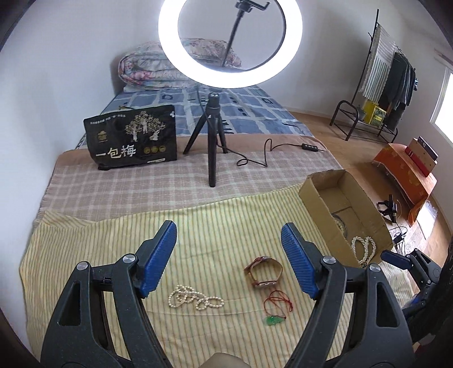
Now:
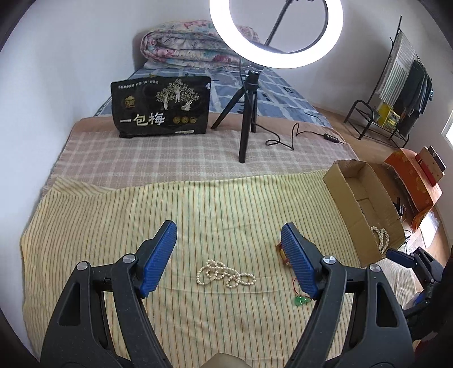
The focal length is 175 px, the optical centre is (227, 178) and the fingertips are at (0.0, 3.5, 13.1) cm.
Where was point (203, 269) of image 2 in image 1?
[173, 293]
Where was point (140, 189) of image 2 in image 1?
[116, 221]
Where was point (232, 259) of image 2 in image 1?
[201, 284]
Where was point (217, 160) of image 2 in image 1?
[187, 187]
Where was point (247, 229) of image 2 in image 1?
[214, 254]
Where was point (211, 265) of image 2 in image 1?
[180, 290]
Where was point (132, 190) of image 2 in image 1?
[109, 222]
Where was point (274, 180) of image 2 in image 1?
[243, 202]
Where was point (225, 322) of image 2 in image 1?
[197, 340]
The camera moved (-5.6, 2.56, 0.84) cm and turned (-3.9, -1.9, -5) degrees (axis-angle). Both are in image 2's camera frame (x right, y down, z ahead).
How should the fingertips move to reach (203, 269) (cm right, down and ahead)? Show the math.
Match in image 1: (173, 293)
Lens distortion: too large to triangulate
Depth ≈ 22.7 cm
Right of the camera ≈ -3.5 cm
Down from the camera ≈ 13.2 cm
From the fingertips = (right, down, depth) − fingertips = (-3.5, 13.2, 22.7) − (0.0, 3.5, 13.1) = (-3.5, 9.7, 9.6) cm
If I closed now, would that point be between the fingertips? no
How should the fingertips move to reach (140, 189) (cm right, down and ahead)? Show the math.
Match in image 1: (116, 221)
Lens distortion: too large to triangulate
Depth ≈ 28.5 cm
Right of the camera ≈ -15.5 cm
Down from the camera ≈ 2.0 cm
From the fingertips = (right, down, depth) − fingertips = (-15.5, 2.0, 28.5) − (0.0, 3.5, 13.1) = (-15.5, -1.5, 15.4) cm
If I closed now, would that point be between the fingertips? no
